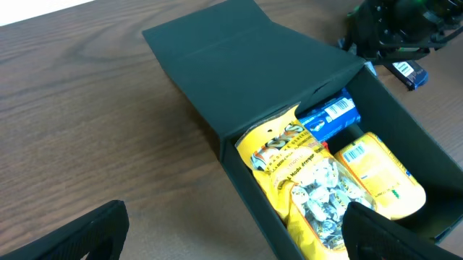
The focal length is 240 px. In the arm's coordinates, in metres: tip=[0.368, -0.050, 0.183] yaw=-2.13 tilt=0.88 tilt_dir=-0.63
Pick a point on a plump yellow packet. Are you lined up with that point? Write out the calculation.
Plump yellow packet: pixel (381, 174)
Spot straight below the gripper: (217, 227)
Gap right in the image: about 0.175 m
Gap up in the image: about 0.053 m
Image right, in the arm's axes = (cos(yaw), sin(yaw)) = (cos(-2.13), sin(-2.13)) = (-0.531, -0.848)
Image up, in the arm's axes = (-sin(yaw), cos(yaw)) = (0.848, -0.531)
Move = gap right * image right + gap up * image up = 0.175 * (-0.531, -0.848) + 0.053 * (0.848, -0.531) = (-0.048, -0.177) m
New position = tip + move = (0.368, -0.050) + (-0.048, -0.177) = (0.320, -0.227) m
Length of the move = sqrt((-0.048)^2 + (-0.177)^2) = 0.183 m
Lined up (within 0.02 m)? 0.183 >= 0.02, so no
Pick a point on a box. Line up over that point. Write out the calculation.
Box: pixel (248, 68)
Spot straight below the gripper: (217, 227)
Gap right in the image: about 0.031 m
Gap up in the image: about 0.186 m
Image right, in the arm's axes = (cos(yaw), sin(yaw)) = (cos(-2.13), sin(-2.13)) = (-0.531, -0.848)
Image up, in the arm's axes = (-sin(yaw), cos(yaw)) = (0.848, -0.531)
Move = gap right * image right + gap up * image up = 0.031 * (-0.531, -0.848) + 0.186 * (0.848, -0.531) = (0.141, -0.125) m
New position = tip + move = (0.368, -0.050) + (0.141, -0.125) = (0.509, -0.175) m
Length of the move = sqrt(0.141^2 + (-0.125)^2) = 0.188 m
Already lined up (within 0.02 m)? 0.188 >= 0.02, so no
